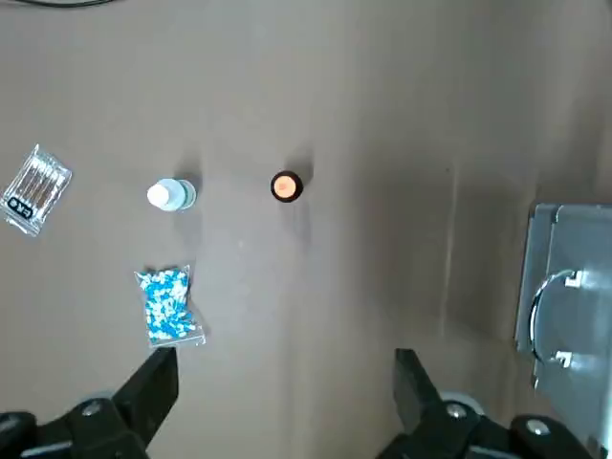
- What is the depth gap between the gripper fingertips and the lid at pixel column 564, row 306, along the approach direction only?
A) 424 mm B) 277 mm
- B) 277 mm
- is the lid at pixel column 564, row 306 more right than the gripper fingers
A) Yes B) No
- A) Yes
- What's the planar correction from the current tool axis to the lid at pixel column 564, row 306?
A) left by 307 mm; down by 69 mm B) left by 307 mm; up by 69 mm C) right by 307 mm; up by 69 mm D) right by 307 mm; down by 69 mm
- D) right by 307 mm; down by 69 mm
